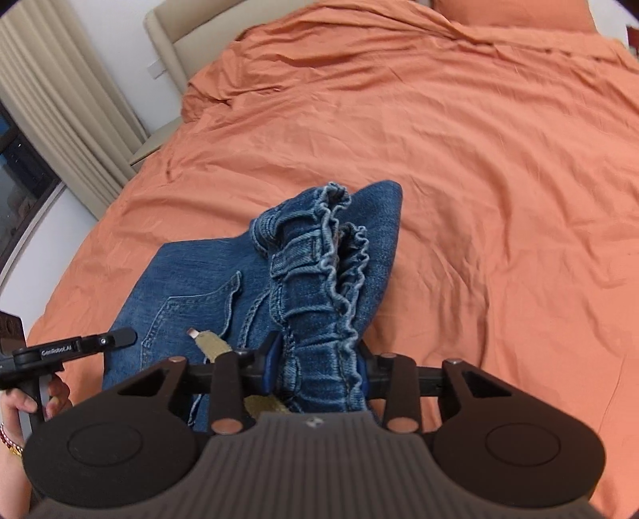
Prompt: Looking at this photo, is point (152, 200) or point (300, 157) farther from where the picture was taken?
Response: point (152, 200)

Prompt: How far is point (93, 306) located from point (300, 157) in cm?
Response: roughly 47.1 centimeters

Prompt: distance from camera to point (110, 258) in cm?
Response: roughly 50.3 centimeters

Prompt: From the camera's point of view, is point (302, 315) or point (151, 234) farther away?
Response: point (151, 234)

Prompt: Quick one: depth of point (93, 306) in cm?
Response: roughly 44.5 centimeters

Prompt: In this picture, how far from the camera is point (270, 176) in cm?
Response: roughly 44.5 centimeters

